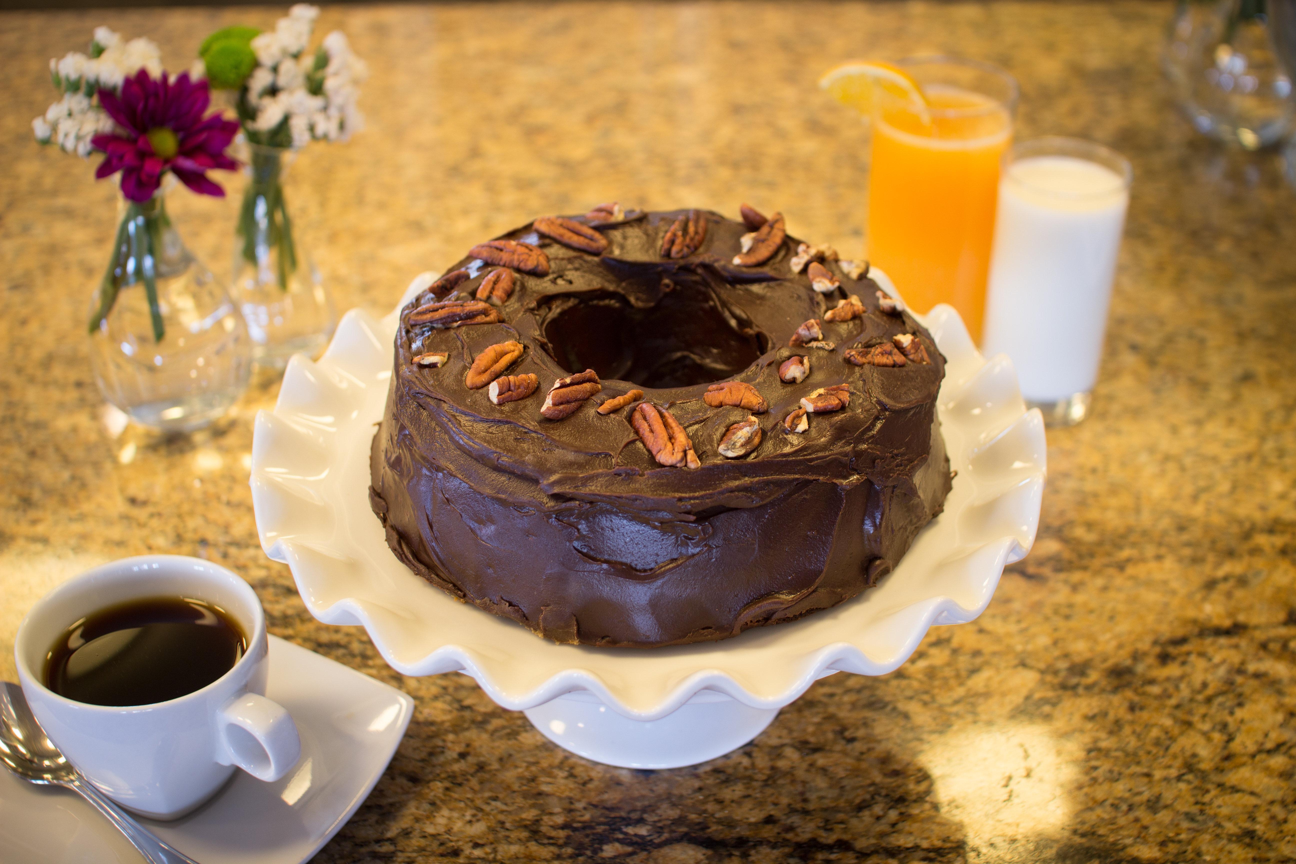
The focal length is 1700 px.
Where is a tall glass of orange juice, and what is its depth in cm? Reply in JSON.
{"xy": [938, 181], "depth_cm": 88.6}
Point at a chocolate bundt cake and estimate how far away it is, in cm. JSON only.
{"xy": [657, 426], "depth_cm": 60.6}
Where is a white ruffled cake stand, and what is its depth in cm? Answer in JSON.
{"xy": [634, 679], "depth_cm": 59.5}
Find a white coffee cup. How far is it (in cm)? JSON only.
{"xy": [170, 728], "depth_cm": 59.3}
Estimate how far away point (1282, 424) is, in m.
0.852
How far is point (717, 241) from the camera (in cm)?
71.8
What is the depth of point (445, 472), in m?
0.623
